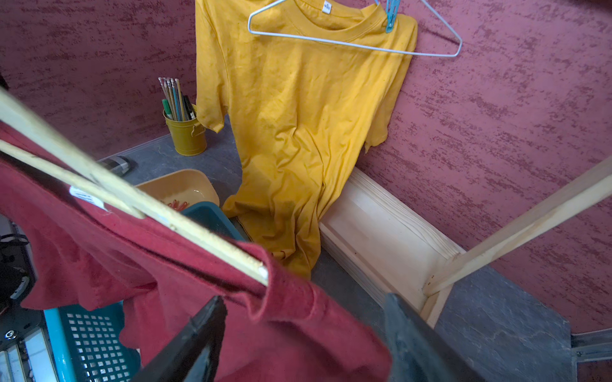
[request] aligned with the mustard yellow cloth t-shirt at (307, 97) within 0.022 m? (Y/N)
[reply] N
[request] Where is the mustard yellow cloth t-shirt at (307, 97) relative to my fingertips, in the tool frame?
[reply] right by 0.006 m, up by 0.041 m, forward by 0.448 m
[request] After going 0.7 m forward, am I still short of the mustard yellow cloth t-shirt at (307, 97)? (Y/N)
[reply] N
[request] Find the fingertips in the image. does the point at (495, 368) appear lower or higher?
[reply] lower
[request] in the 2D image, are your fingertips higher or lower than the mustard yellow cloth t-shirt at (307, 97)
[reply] lower
